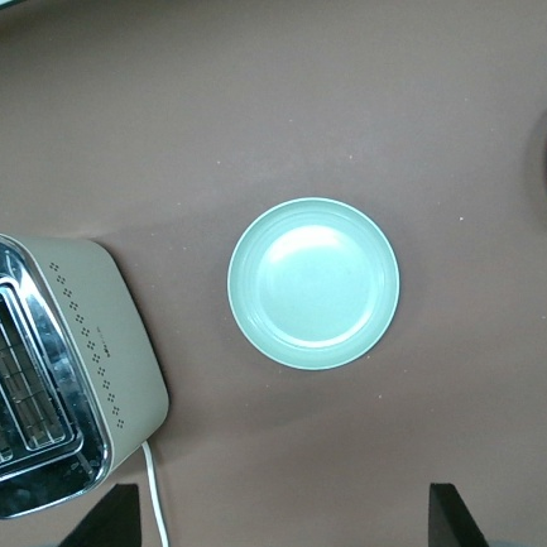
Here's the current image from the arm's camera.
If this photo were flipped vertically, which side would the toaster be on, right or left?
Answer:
Left
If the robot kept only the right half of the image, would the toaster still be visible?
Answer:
No
